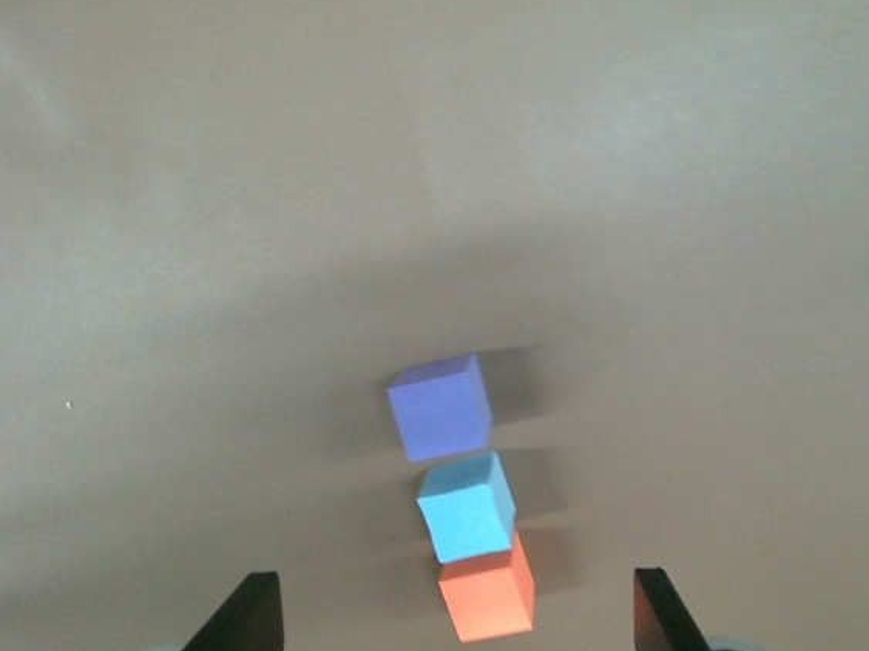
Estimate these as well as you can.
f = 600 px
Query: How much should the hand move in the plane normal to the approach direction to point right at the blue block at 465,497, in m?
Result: 0.011 m to the left; 0.078 m down
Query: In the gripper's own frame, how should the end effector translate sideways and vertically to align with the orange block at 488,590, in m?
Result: 0.006 m to the right; 0.161 m down
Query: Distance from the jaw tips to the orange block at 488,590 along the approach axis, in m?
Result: 0.302 m
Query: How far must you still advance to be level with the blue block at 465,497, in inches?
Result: 11.3 in
